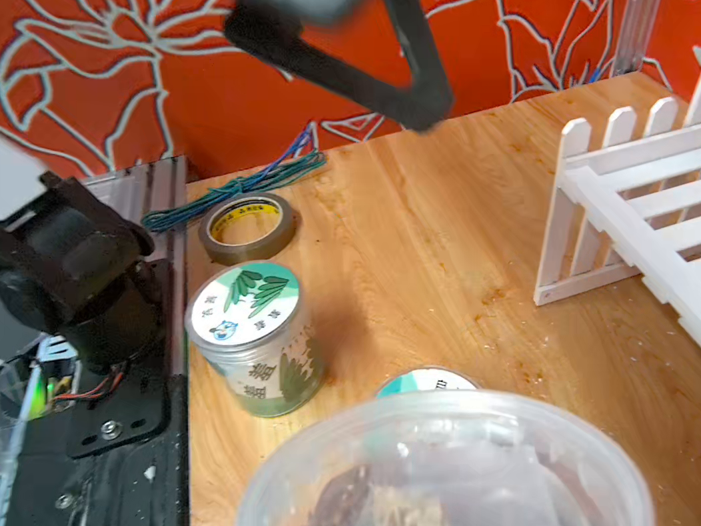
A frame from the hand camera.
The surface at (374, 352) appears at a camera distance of 402 millimeters.
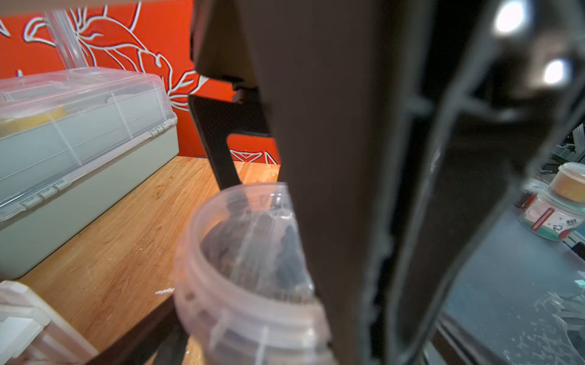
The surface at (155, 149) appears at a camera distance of 534 millimeters.
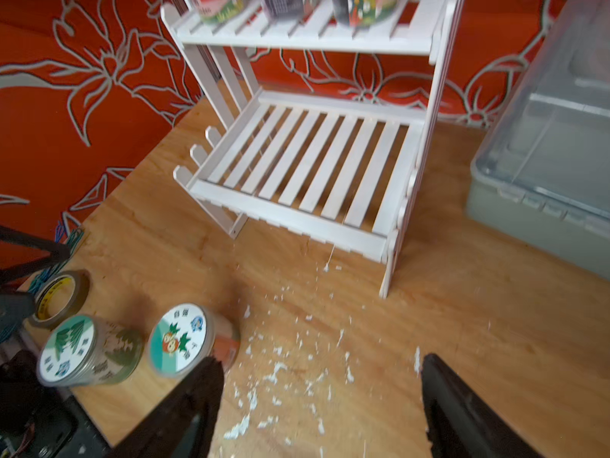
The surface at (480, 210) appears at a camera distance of 359 millimeters.
